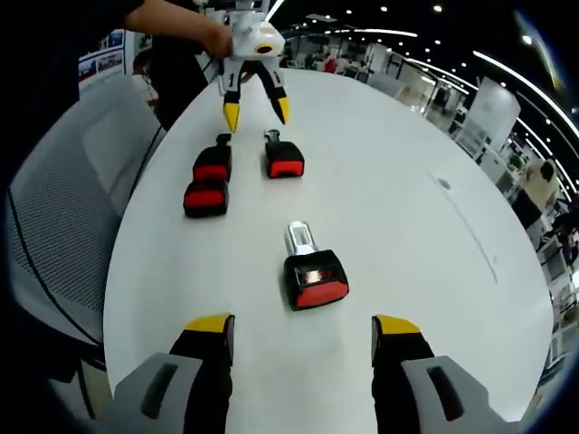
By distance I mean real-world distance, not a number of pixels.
* **Euclidean distance the spot at pixel (x=377, y=139) to the spot at pixel (x=388, y=98):** 32.7 inches.
* **deeper of the spot at pixel (x=142, y=217) and the spot at pixel (x=388, y=98):** The spot at pixel (x=388, y=98).
* **the spot at pixel (x=377, y=139) vs the spot at pixel (x=290, y=235) closest:** The spot at pixel (x=290, y=235).
* **the spot at pixel (x=337, y=154) observed depth:** 12.8 inches.
* **camera depth of the spot at pixel (x=454, y=282):** 7.5 inches.
* **est. distance the spot at pixel (x=454, y=282) to the spot at pixel (x=337, y=154):** 11.3 inches.
* **camera range to the spot at pixel (x=432, y=209):** 10.8 inches.
